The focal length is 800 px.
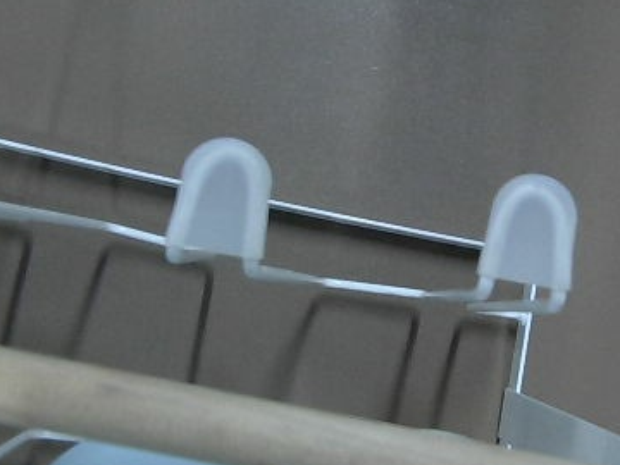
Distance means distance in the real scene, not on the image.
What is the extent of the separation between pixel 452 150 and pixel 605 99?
0.073 m

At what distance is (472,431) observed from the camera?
32.1 cm

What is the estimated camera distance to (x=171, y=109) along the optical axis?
13.29 inches

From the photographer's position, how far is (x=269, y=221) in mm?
330

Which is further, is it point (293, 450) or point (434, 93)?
point (434, 93)

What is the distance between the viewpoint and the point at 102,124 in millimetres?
337

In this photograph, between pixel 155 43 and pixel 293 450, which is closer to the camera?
pixel 293 450

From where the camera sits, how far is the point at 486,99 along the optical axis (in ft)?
1.104

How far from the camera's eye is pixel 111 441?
0.154 m

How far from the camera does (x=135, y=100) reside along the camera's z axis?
0.338 meters

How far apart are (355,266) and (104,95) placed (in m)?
0.125

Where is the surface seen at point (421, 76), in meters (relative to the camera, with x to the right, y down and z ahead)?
(0.048, -0.067, 0.338)

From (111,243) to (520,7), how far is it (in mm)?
200

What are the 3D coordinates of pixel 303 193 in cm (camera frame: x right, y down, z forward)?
(-0.2, -1.6, 33.2)

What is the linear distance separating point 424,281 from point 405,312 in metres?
0.015

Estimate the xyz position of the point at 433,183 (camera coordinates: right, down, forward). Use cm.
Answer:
(5.2, -2.1, 33.2)

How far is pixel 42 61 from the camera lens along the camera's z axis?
341 mm

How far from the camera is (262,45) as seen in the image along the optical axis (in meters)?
0.340

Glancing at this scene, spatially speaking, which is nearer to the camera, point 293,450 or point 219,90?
point 293,450

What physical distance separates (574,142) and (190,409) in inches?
9.36

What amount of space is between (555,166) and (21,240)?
0.723ft
